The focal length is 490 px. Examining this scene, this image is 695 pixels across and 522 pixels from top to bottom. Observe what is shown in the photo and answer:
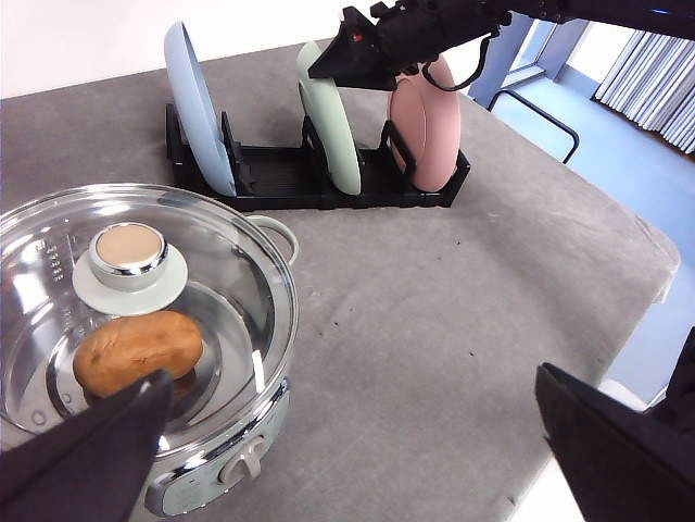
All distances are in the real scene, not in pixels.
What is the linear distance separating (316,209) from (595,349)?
42.0 centimetres

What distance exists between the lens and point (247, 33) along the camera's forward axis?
0.917 m

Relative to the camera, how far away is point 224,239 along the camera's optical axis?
0.449 meters

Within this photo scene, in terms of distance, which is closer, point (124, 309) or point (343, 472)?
point (124, 309)

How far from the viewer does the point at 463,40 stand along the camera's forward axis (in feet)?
1.684

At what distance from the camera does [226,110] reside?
0.798m

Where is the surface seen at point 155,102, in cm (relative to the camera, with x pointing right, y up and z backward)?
(-31.5, 24.1, -75.9)

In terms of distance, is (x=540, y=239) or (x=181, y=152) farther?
(x=540, y=239)

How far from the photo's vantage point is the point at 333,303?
58.8 cm

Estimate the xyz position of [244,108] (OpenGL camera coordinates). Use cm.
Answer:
(-19.2, 25.0, -81.5)

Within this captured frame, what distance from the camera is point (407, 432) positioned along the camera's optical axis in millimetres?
503

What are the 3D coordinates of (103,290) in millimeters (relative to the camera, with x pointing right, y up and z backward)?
(-167, -20, -321)

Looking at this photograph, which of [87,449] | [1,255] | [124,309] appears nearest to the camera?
[87,449]

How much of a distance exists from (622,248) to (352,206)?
47.2cm

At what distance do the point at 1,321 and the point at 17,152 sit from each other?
0.344 meters

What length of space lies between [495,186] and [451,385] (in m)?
0.427

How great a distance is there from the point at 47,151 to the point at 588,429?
0.713m

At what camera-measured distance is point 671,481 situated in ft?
0.257

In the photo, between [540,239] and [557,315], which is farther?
[540,239]

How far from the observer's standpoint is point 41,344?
16.33 inches

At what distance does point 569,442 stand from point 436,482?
41.3cm

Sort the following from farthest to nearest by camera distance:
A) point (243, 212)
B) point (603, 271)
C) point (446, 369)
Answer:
point (603, 271) > point (243, 212) > point (446, 369)

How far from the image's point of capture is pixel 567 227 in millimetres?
831
